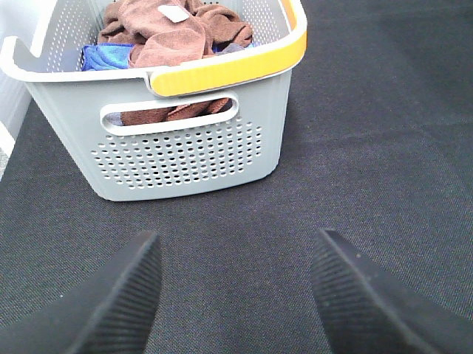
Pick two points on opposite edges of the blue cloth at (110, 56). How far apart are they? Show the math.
Real size: about 6.1 cm
Opposite edges: (84, 56), (128, 56)
Size in pixels = 128 - 84 = 44 px
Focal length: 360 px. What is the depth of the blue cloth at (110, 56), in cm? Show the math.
Depth = focal length * real size / size in pixels = 360 * 6.1 / 44 = 49.9 cm
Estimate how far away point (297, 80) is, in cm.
56.9
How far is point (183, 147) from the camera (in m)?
0.361
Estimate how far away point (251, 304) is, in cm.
34.8
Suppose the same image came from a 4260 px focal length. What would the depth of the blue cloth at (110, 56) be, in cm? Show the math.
Depth = focal length * real size / size in pixels = 4260 * 6.1 / 44 = 590.6 cm
